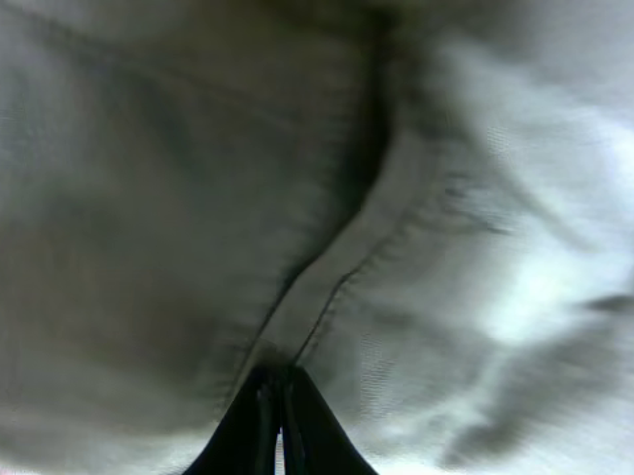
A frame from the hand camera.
Quick one: depth of the point at (81, 45) (inches)?
=> 3.4in.
Quick one: depth of the point at (461, 67) (inches)?
=> 4.4in.
Quick one: depth of the point at (330, 290) (inches)?
=> 4.5in.
Quick one: depth of the point at (612, 277) (inches)?
=> 6.0in.
